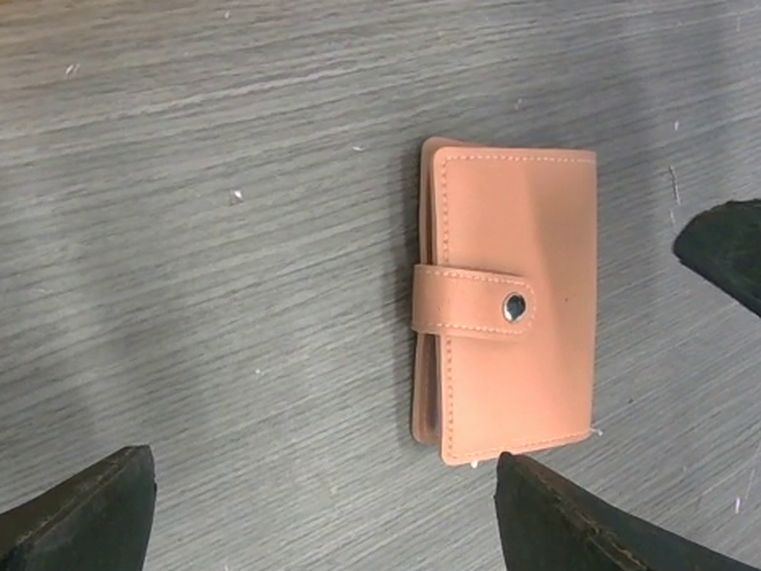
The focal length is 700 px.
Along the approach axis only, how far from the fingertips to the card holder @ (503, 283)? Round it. 9 centimeters
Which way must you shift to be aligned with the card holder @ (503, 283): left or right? right
